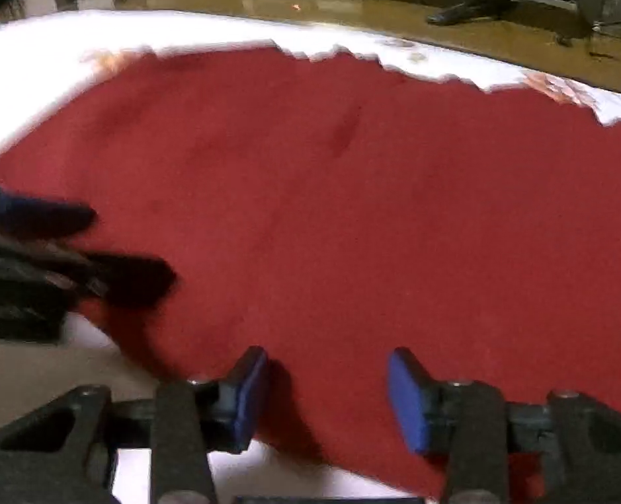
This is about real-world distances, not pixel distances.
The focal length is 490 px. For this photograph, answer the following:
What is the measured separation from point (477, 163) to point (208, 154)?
132mm

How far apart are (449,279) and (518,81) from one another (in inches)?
9.27

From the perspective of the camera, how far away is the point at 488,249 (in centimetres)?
18.6

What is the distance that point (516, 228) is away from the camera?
0.19 m

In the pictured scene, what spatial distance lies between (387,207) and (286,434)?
4.13 inches

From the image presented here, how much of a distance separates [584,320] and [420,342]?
0.07 meters

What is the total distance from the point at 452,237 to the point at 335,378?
0.255 ft

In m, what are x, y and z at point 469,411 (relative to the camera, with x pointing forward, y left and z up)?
(0.083, -0.029, -0.029)

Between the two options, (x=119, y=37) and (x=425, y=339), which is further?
(x=119, y=37)

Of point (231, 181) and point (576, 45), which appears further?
point (576, 45)

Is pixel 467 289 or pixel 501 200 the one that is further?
pixel 501 200

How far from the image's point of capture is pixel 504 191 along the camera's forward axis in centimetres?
21.2

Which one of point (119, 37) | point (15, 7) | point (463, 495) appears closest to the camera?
point (463, 495)

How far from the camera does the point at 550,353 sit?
0.496 feet

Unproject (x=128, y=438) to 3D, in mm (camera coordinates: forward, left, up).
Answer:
(86, 36, -36)

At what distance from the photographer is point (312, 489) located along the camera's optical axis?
4.99 inches

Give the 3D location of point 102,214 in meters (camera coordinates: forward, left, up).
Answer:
(0.215, 0.098, 0.017)

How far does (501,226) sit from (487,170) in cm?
4.0

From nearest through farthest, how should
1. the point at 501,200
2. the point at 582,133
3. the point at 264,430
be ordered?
the point at 264,430, the point at 501,200, the point at 582,133

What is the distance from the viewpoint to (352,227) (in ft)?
0.64

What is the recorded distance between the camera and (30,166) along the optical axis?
0.790 feet

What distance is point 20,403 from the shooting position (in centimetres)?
14.5

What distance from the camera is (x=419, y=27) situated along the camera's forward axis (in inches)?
27.44
